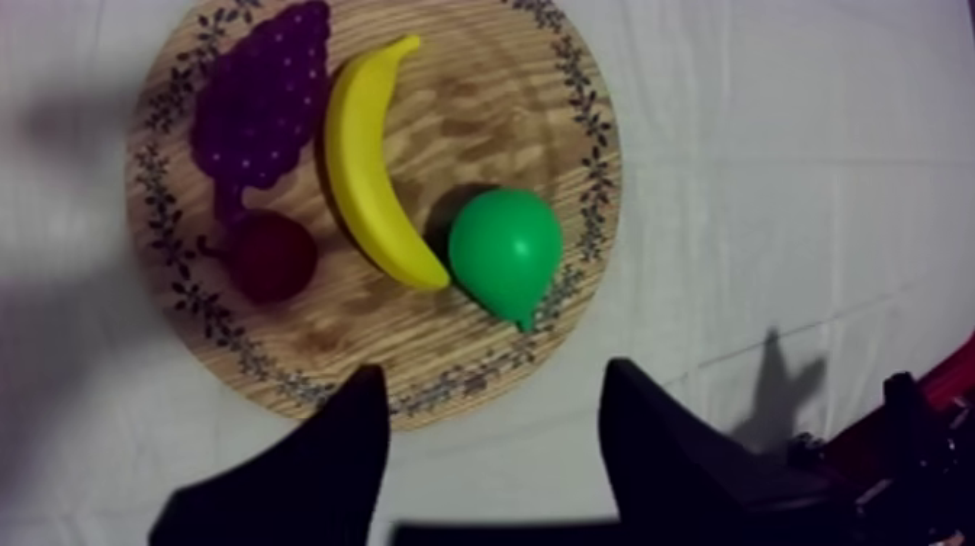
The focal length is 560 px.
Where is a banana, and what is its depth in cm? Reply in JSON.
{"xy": [383, 231], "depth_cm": 30.8}
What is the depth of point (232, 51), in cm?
25.3
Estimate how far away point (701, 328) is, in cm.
45.8
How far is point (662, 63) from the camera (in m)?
0.407
